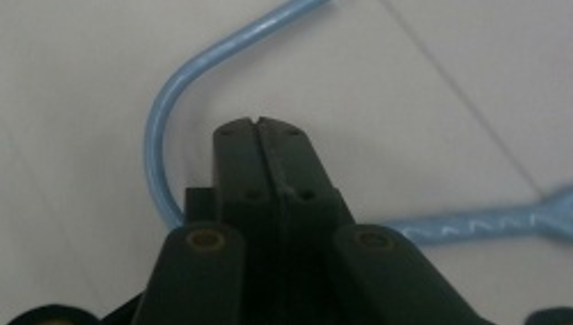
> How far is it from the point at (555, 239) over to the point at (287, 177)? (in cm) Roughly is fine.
6 centimetres
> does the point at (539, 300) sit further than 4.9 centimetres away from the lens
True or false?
true
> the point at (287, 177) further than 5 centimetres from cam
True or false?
true
